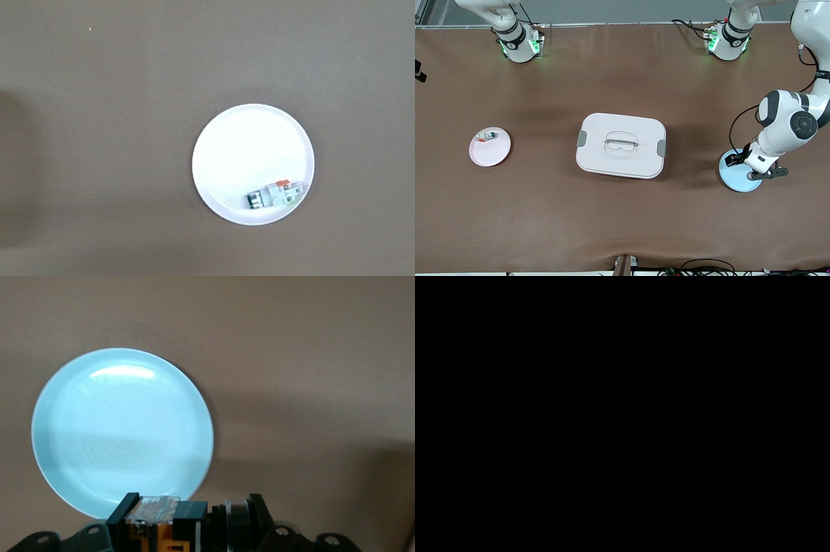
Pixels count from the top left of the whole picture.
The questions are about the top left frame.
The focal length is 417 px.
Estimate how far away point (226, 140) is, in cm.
63.7
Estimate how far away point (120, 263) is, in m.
0.678
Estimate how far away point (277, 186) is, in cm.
63.4
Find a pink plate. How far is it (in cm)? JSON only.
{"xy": [237, 150], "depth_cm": 63.9}
